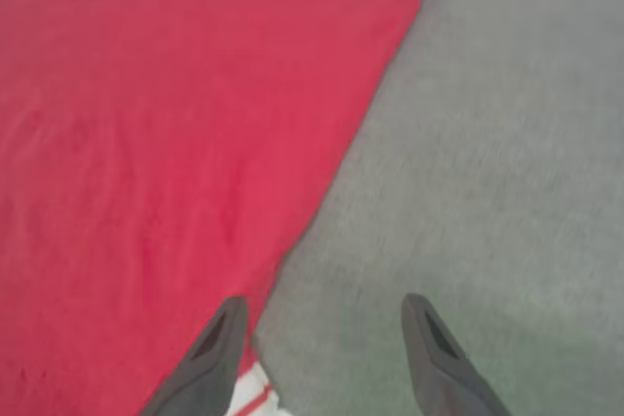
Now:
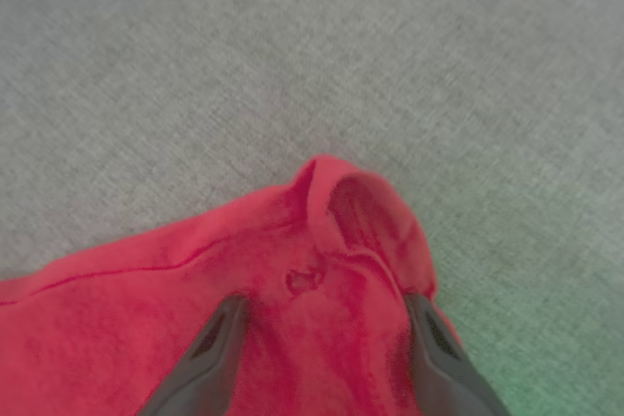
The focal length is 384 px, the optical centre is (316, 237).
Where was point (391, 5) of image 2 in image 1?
out of view
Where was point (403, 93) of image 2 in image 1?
out of view
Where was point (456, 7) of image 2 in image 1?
out of view
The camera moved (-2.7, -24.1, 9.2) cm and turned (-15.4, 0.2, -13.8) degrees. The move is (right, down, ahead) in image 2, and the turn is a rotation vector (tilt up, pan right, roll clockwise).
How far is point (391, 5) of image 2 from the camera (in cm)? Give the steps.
Match in image 1: out of view, so can't triangulate
Depth by eye: about 13.4 cm
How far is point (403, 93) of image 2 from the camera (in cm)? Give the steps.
Match in image 1: out of view, so can't triangulate
Depth by eye: about 12.6 cm
